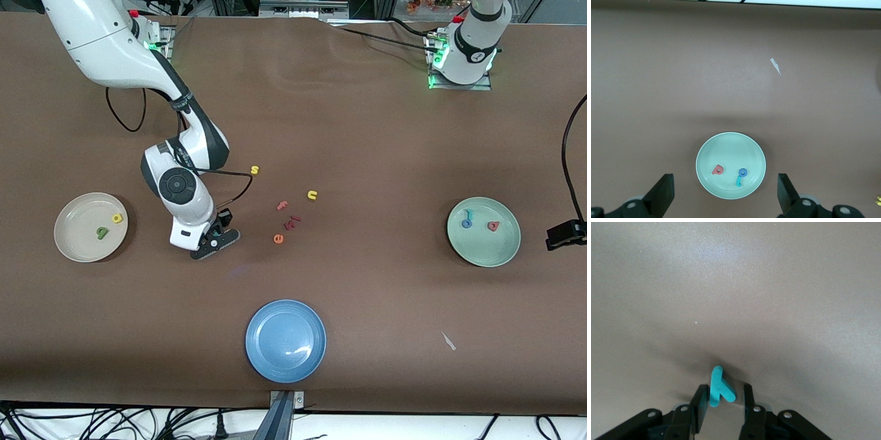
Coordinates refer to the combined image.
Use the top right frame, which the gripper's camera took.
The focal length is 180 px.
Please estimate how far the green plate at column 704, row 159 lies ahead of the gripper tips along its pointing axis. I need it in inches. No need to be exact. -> 13
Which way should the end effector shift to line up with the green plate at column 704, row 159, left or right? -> left
